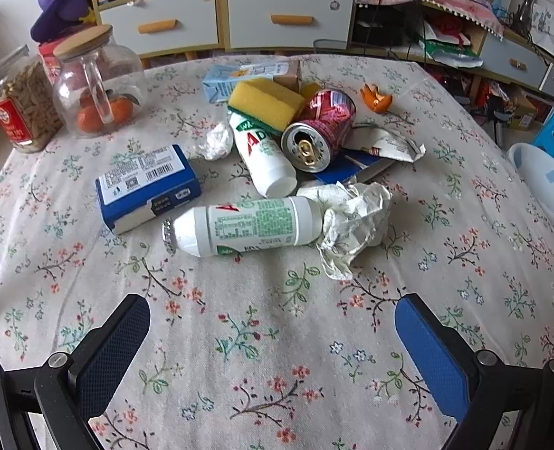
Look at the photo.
[request] camera to the spot at (366, 434) distance pls
Round it.
[reply] Roughly 15 cm
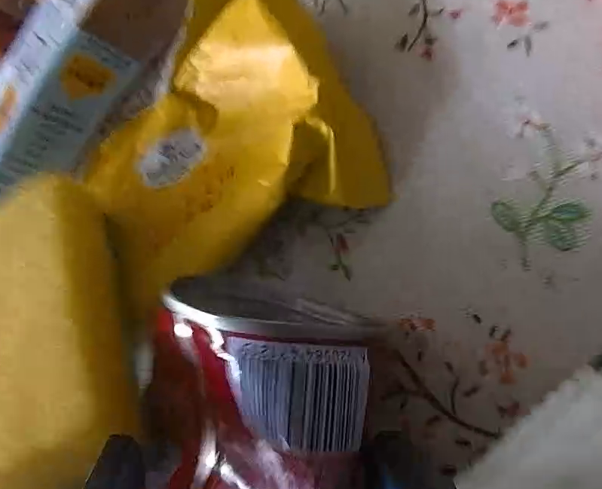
[request] camera to the spot at (41, 243) distance pls
Round it.
[reply] Roughly 12 cm
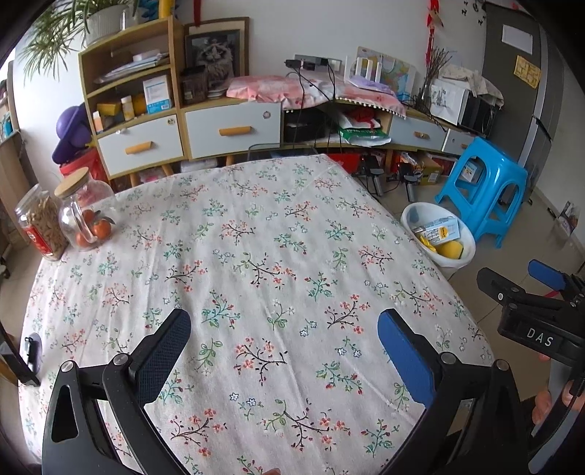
[request] camera to the spot at (202, 383) distance pls
Round it.
[reply] Roughly 19 cm
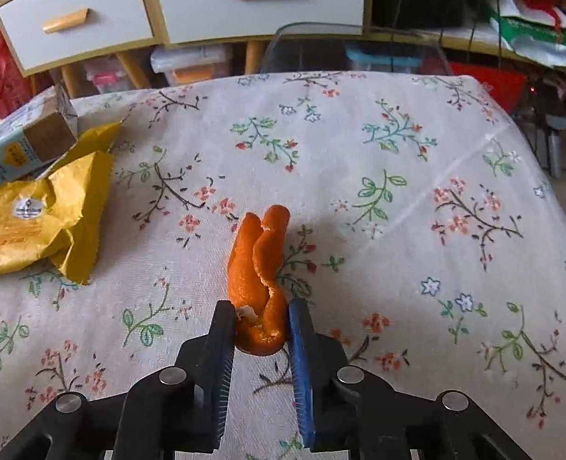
[request] camera to the spot at (175, 122) distance pls
Round it.
[reply] Roughly 20 cm
